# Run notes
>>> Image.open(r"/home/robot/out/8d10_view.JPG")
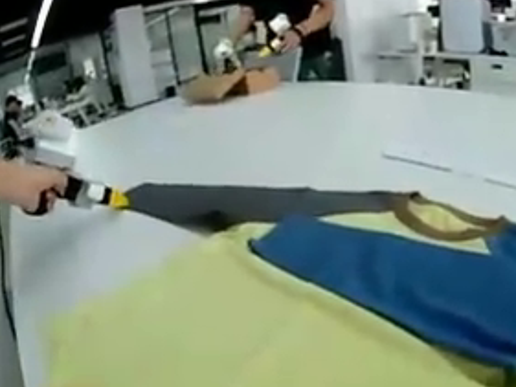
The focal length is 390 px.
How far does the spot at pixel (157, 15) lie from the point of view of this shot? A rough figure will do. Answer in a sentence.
That's 526 centimeters.

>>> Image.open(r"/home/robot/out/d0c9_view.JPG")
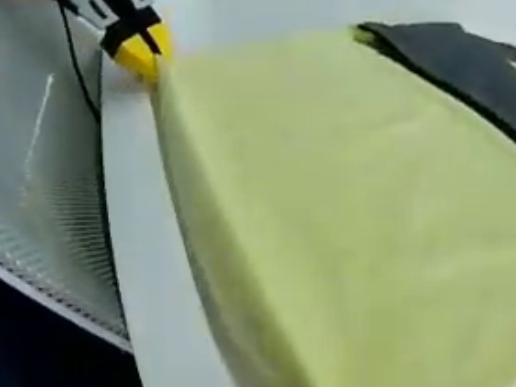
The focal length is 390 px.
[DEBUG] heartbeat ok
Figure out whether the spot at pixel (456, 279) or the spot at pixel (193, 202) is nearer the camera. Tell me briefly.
The spot at pixel (456, 279), by the look of it.

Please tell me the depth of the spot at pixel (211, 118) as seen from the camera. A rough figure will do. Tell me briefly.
27 centimeters from the camera.

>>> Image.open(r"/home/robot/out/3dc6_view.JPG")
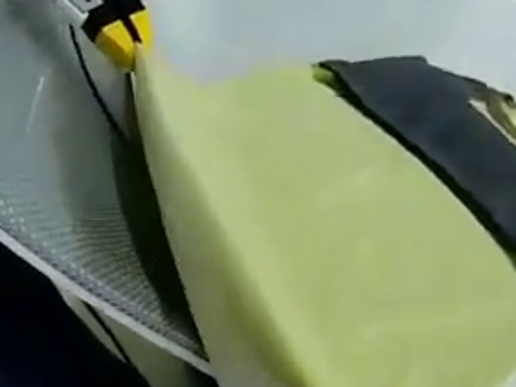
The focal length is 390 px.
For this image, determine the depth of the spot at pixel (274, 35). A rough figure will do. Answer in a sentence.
It's about 50 centimeters away.

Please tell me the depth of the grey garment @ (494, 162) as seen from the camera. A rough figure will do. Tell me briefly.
28 centimeters.

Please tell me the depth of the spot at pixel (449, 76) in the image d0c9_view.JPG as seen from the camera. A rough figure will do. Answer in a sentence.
The camera is 30 centimeters from the spot at pixel (449, 76) in the image d0c9_view.JPG.

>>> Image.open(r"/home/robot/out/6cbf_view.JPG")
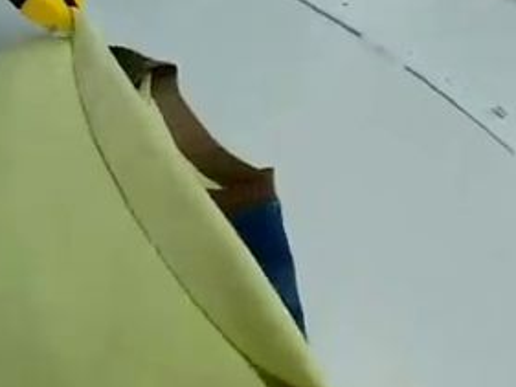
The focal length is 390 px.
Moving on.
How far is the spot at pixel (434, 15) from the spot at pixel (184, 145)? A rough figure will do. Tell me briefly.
Close to 39 centimeters.

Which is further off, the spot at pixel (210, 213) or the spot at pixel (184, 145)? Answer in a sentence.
The spot at pixel (184, 145) is the farther one.

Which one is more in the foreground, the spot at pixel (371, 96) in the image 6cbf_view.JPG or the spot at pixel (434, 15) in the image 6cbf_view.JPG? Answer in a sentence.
The spot at pixel (371, 96) in the image 6cbf_view.JPG is closer to the camera.

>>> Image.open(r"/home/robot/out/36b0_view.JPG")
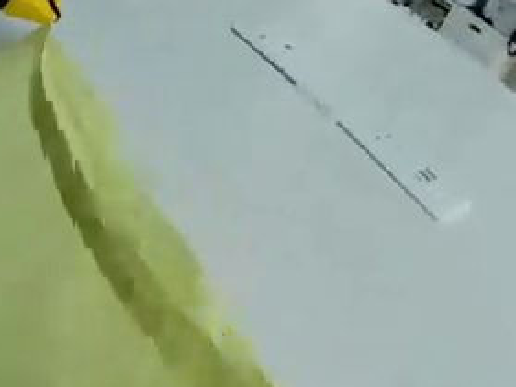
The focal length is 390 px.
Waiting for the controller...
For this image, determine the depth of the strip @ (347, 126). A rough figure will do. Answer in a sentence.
The strip @ (347, 126) sits about 31 centimeters away.

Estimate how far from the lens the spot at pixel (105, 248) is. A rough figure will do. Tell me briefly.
16 centimeters.

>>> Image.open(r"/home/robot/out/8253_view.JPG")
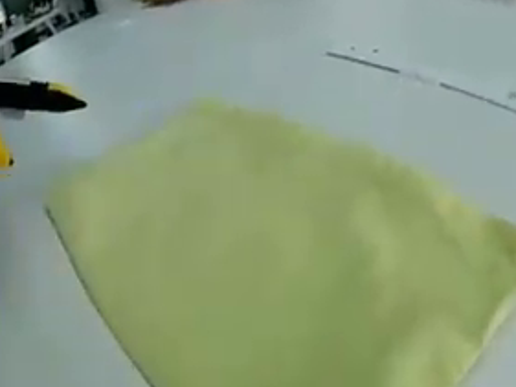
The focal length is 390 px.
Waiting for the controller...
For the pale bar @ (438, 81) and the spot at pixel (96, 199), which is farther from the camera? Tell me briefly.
the pale bar @ (438, 81)

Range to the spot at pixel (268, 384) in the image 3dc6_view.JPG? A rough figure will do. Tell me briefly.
13 centimeters.

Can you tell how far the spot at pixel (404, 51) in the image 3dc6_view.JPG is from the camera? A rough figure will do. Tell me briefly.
47 centimeters.

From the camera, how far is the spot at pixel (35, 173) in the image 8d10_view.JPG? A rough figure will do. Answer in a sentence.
The spot at pixel (35, 173) in the image 8d10_view.JPG sits about 45 centimeters away.

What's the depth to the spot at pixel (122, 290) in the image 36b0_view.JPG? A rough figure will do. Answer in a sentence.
It's 15 centimeters away.

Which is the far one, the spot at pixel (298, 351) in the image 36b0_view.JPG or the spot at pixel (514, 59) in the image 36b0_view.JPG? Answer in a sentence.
The spot at pixel (514, 59) in the image 36b0_view.JPG is further.

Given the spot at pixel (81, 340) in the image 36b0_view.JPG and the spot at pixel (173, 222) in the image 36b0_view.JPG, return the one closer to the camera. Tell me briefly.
Looks like the spot at pixel (81, 340) in the image 36b0_view.JPG.

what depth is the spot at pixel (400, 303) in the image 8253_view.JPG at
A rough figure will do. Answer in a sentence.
The depth is 19 centimeters.

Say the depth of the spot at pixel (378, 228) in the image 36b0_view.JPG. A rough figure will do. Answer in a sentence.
The depth is 23 centimeters.

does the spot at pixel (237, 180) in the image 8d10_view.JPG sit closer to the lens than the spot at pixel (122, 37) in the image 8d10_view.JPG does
Yep

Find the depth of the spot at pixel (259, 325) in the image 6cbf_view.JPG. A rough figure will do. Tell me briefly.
Around 13 centimeters.

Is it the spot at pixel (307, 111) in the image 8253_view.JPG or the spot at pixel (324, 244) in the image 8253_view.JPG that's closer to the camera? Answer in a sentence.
The nearer one is the spot at pixel (324, 244) in the image 8253_view.JPG.

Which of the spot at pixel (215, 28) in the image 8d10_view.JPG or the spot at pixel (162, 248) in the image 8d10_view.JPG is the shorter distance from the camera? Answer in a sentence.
It looks like the spot at pixel (162, 248) in the image 8d10_view.JPG is nearer.

